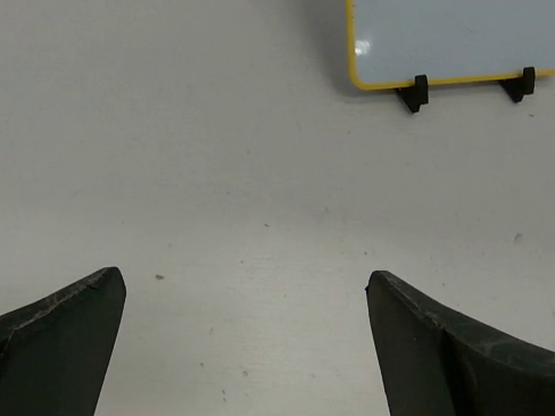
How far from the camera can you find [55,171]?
0.39 metres

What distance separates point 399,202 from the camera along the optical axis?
1.464 feet

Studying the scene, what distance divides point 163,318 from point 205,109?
0.22 m

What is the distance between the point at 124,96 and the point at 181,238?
166 millimetres

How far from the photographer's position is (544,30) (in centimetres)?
53.3

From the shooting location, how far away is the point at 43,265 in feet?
1.16

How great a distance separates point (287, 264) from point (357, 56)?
0.23 m

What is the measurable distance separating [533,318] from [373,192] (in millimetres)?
187

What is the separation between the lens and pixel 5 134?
15.80 inches

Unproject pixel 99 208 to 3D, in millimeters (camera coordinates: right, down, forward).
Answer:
(-156, 1, 384)

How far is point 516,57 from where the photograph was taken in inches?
20.76

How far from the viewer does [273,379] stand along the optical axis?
0.34 m

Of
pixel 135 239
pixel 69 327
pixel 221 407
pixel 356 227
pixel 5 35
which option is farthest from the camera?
pixel 5 35

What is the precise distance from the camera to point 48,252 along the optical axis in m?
0.36

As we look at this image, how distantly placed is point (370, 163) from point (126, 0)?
1.081ft

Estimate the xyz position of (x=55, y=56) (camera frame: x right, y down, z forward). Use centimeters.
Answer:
(-22.8, -15.6, 45.4)

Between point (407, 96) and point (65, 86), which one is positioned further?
point (407, 96)

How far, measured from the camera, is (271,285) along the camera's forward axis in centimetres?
38.1

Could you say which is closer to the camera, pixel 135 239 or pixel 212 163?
pixel 135 239

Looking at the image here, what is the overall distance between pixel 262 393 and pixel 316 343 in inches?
2.37

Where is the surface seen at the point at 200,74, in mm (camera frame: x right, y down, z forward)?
(-81, -141, 476)

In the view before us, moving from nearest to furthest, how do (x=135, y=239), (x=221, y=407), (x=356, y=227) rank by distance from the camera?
(x=221, y=407)
(x=135, y=239)
(x=356, y=227)

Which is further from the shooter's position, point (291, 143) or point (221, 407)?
point (291, 143)
